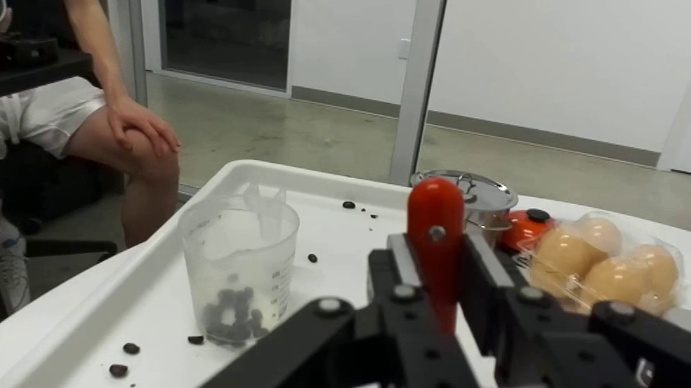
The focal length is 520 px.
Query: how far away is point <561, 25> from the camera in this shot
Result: 2.68 m
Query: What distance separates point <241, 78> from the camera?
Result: 3.27 m
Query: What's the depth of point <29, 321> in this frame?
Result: 0.36 m
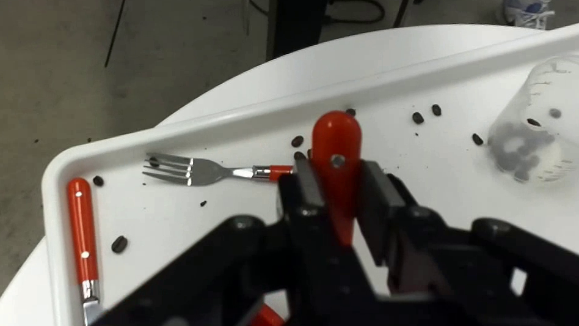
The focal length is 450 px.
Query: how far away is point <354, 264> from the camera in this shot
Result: 0.10 m
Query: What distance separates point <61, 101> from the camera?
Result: 1.13 m
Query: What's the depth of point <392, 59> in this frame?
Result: 0.44 m
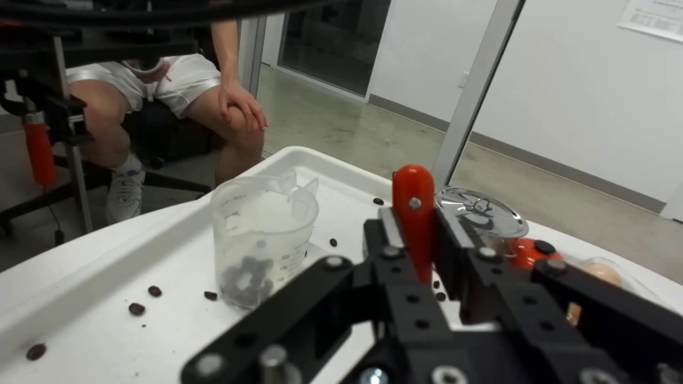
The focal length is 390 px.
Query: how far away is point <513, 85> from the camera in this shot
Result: 2.64 m
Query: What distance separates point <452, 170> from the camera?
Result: 1.67 m
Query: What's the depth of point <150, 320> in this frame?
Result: 0.28 m
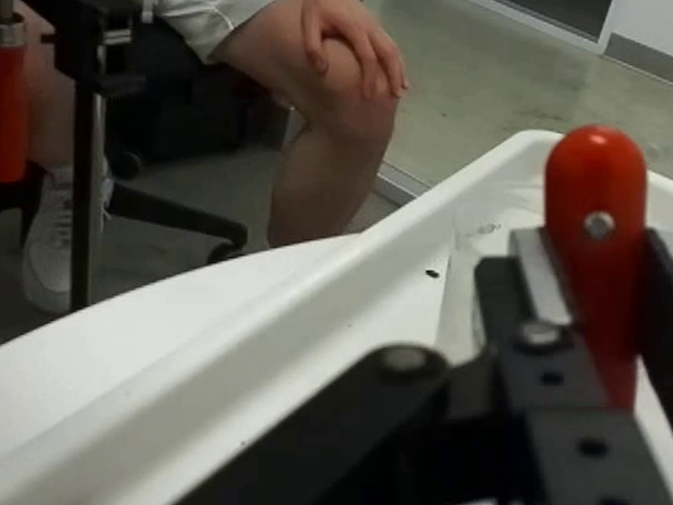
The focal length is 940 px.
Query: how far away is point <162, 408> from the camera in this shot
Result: 0.30 m
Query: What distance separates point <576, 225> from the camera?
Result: 0.16 m
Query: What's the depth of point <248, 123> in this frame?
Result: 1.95 m
